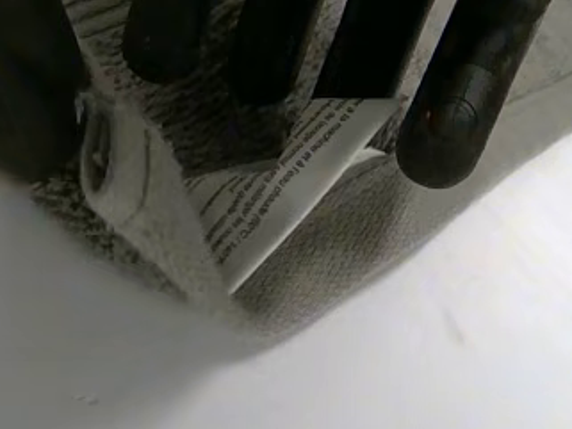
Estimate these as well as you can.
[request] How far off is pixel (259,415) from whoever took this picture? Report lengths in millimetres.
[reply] It's about 133 mm away.
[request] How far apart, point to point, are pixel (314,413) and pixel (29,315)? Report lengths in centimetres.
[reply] ~5.8 cm
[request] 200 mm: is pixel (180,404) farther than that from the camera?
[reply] No.
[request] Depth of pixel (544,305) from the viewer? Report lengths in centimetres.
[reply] The depth is 20.1 cm.
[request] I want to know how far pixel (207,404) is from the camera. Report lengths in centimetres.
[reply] 12.8 cm or so.
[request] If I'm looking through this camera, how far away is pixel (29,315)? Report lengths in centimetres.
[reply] It's about 11.8 cm away.
